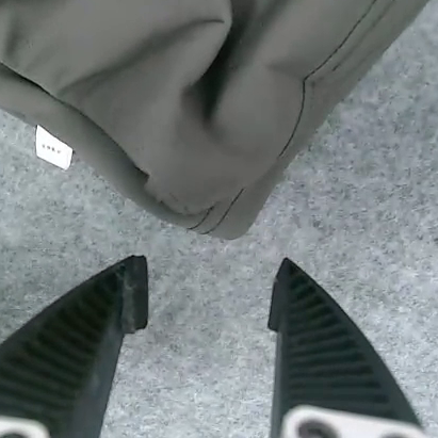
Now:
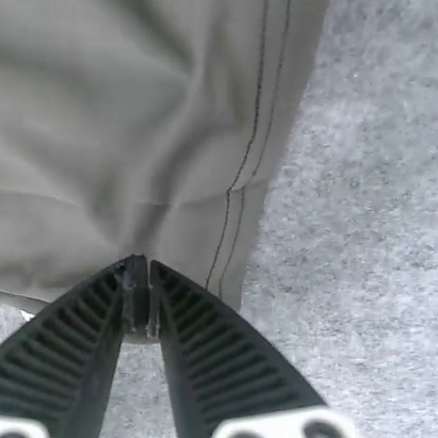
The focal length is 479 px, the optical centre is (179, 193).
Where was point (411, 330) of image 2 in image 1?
[400, 309]
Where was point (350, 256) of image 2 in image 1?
[388, 209]
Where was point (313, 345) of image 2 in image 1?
hidden
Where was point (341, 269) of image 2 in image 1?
[374, 220]
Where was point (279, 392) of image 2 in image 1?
on the gripper
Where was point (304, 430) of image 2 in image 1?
on the gripper
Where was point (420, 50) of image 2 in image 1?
out of view
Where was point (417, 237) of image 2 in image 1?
out of view
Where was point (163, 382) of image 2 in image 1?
hidden
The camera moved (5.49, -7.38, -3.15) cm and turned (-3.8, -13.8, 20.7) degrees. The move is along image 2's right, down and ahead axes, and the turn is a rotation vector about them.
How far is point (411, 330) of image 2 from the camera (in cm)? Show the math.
Match in image 1: (400, 309)
Lens distortion: small
Corrected for the turn = (400, 309) rotated by (3.8, 13.8, -20.7) degrees = (583, 171)
Parallax in x = 583 - 411 = 172 px
Pixels from centre = 583 - 179 = 404 px
Depth = (focal length · move right - pixels from centre · move ahead) / parallax = (479 · 5.49 - 404 · (-3.15)) / 172 = (2629.71 - (-1272.6)) / 172 = 3902.31 / 172 = 22.7 cm
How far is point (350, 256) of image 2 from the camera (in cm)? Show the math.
Match in image 1: (388, 209)
Lens distortion: small
Corrected for the turn = (388, 209) rotated by (3.8, 13.8, -20.7) degrees = (528, 68)
Parallax in y = 68 - 256 = -188 px
Pixels from centre = 68 - 193 = -125 px
Depth = (focal length · move down - pixels from centre · move ahead) / parallax = (479 · (-7.38) - (-125) · (-3.15)) / (-188) = (-3535.02 - 393.75) / (-188) = -3928.77 / (-188) = 20.9 cm
